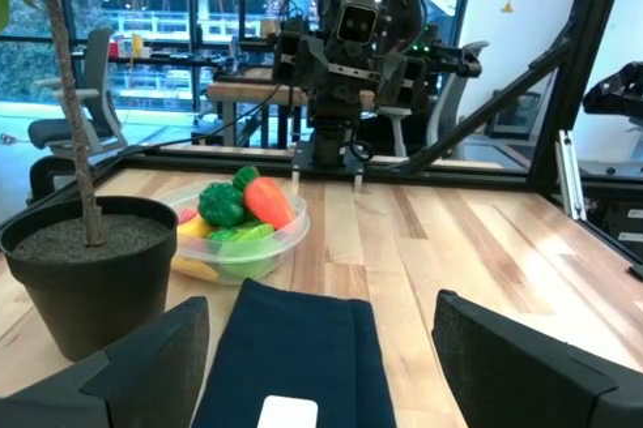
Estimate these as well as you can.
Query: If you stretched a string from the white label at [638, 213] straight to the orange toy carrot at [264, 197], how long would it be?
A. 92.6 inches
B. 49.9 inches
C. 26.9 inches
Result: C
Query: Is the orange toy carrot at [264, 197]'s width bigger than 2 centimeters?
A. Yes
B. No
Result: A
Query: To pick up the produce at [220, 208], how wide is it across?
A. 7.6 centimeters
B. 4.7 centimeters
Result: B
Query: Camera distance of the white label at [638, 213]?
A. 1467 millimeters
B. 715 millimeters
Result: B
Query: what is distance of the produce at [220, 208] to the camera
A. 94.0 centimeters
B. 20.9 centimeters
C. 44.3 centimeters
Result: C
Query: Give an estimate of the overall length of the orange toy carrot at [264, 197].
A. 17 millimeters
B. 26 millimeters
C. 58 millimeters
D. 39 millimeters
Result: C
